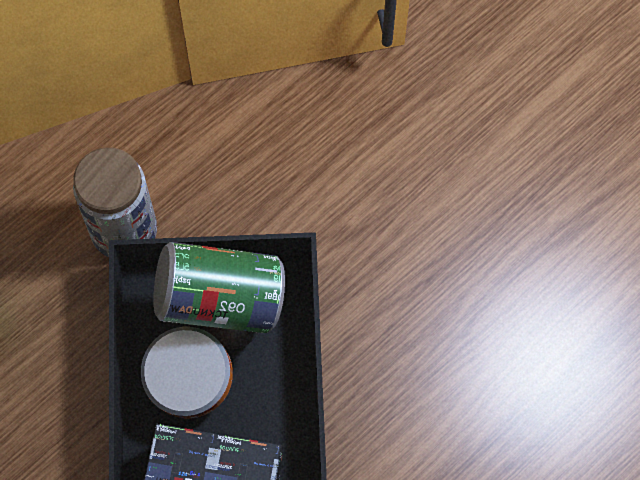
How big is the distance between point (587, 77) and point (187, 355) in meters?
0.523

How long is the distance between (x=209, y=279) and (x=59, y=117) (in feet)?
0.986

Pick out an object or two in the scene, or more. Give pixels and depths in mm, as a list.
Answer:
- jar [113,198]: 1510 mm

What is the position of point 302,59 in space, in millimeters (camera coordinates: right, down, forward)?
(-18, -189, 1702)

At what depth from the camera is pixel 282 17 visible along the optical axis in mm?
1603

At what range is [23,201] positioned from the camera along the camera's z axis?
1665 millimetres

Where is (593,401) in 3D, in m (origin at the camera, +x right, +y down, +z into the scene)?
(0.268, 0.158, 1.597)

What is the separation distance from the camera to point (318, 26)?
1638 millimetres

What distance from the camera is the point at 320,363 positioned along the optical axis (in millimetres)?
1532

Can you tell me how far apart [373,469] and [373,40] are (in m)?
0.446

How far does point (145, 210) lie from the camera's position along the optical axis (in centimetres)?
156.2

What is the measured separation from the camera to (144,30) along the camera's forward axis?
1.574m

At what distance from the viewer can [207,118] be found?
169.5 cm

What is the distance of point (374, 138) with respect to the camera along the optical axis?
1.689 m

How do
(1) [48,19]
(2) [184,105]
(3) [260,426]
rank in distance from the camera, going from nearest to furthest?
(1) [48,19] → (3) [260,426] → (2) [184,105]

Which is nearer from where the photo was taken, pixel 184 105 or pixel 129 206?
pixel 129 206

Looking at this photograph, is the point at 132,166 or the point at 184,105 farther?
the point at 184,105

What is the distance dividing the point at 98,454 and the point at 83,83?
368mm
